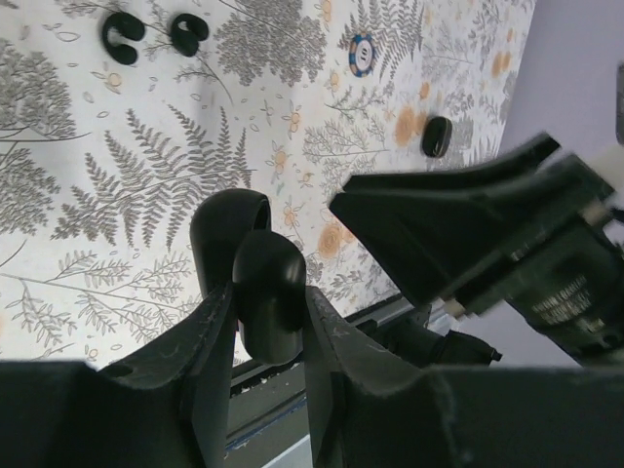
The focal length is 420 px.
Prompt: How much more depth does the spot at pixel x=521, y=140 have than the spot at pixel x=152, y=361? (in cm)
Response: 72.0 centimeters

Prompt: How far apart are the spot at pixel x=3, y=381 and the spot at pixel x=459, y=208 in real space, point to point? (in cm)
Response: 21.1 centimeters

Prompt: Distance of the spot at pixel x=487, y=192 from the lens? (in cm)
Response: 20.7 centimeters

